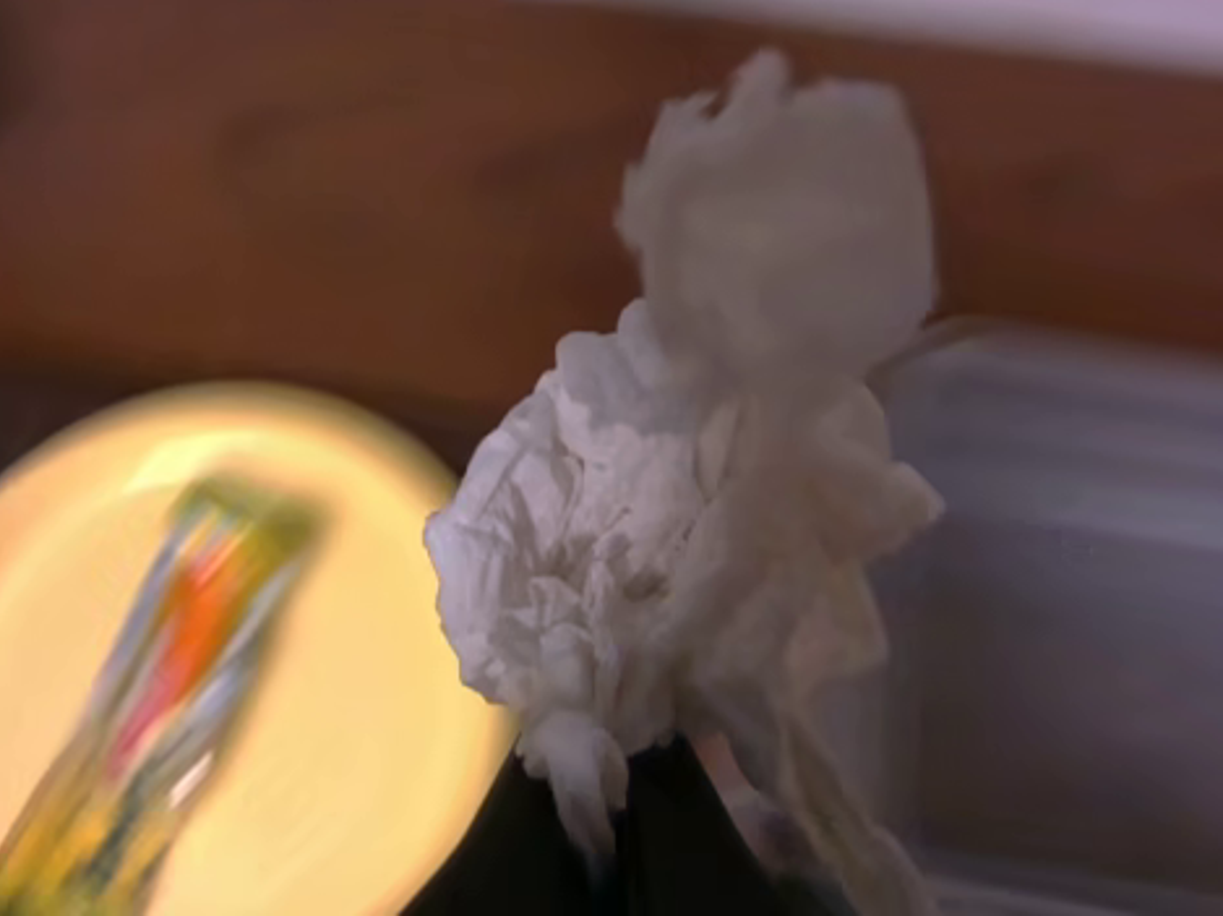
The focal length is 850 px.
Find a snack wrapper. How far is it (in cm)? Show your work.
Pixel: (149, 669)
Endpoints: (97, 687), (214, 749)
Size in pixels = sqrt((214 - 97)^2 + (749 - 687)^2) = 132 px
True size ≈ 4.0 cm
Depth = focal length * true size / size in pixels = 850 * 4.0 / 132 = 25.8 cm
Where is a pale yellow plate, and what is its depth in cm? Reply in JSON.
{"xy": [371, 758], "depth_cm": 25.5}
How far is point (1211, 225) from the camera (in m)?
0.339
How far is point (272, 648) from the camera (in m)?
0.265
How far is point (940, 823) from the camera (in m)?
0.256
